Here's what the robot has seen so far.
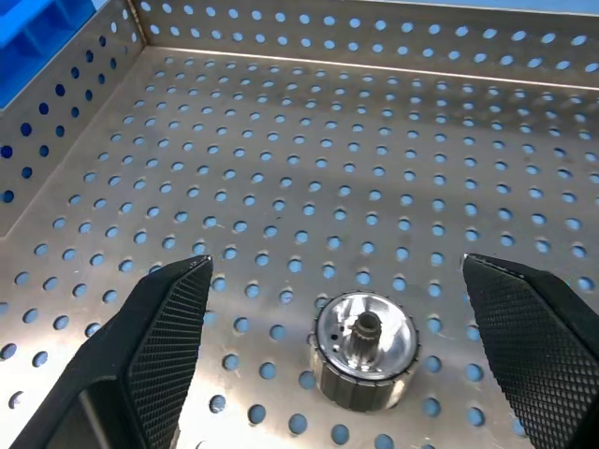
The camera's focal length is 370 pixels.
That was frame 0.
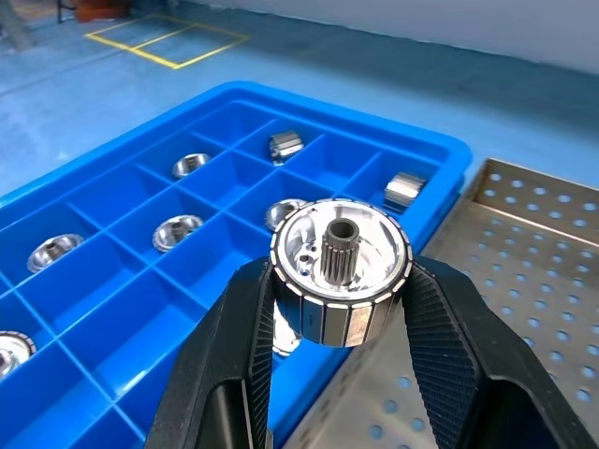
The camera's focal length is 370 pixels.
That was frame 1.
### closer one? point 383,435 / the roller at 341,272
The nearer one is the roller at 341,272.

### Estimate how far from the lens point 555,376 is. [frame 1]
It's roughly 8.2 inches from the lens.

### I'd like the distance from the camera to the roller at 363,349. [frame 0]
Close to 5.3 inches.

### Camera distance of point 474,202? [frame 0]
About 8.3 inches.

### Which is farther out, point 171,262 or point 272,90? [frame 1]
Point 272,90, it's more distant.

